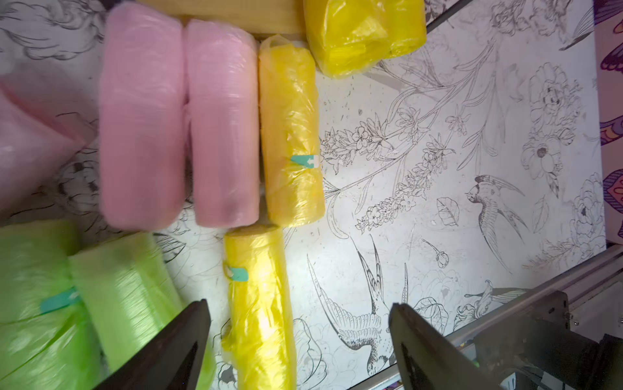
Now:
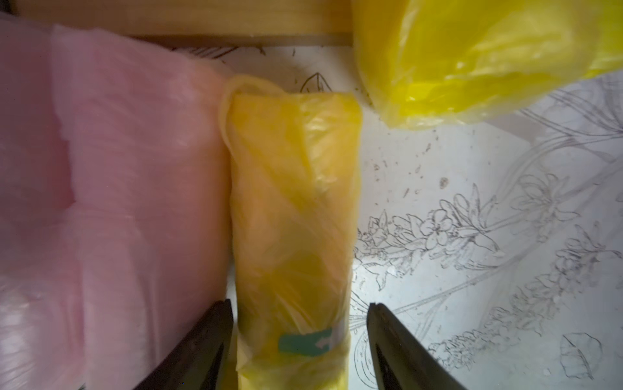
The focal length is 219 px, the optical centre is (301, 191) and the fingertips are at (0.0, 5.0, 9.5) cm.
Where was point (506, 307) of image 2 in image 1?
[405, 183]
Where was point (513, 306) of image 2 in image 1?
[408, 182]
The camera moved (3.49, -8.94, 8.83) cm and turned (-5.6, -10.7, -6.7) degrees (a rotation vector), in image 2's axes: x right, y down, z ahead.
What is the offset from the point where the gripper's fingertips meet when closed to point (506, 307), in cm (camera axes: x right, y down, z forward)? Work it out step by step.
In image 1: (405, 183)
Lens distortion: small
Corrected for the turn = (405, 183) rotated by (5.6, 10.7, 6.7) degrees = (463, 176)
Disparity in y = 176 - 307 = -131 px
Pixels from centre = 176 - 191 = -15 px
Depth = (focal length * move down - pixels from centre * move ahead) / disparity = (219 * (-8.94) - (-15) * 8.83) / (-131) = (-1957.86 - (-132.45)) / (-131) = -1825.41 / (-131) = 13.9 cm
Right of the camera ≈ 13.1 cm
Down from the camera ≈ 7.0 cm
Offset = (right, down, depth) - fingertips = (13.1, 7.0, 13.9) - (0.0, 5.0, 9.5) = (13.1, 2.0, 4.4) cm
Between the fingers? no
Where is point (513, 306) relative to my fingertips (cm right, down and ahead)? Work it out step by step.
In image 1: (408, 182)
Lens distortion: small
Corrected for the turn = (408, 182) rotated by (5.6, 10.7, 6.7) degrees = (467, 175)
Disparity in y = 175 - 306 = -131 px
Pixels from centre = 175 - 191 = -16 px
Depth = (focal length * move down - pixels from centre * move ahead) / disparity = (219 * (-8.94) - (-16) * 8.83) / (-131) = (-1957.86 - (-141.28)) / (-131) = -1816.58 / (-131) = 13.9 cm
Right of the camera ≈ 13.5 cm
Down from the camera ≈ 6.9 cm
Offset = (right, down, depth) - fingertips = (13.5, 6.9, 13.9) - (0.0, 5.0, 9.5) = (13.5, 1.9, 4.4) cm
Between the fingers? no
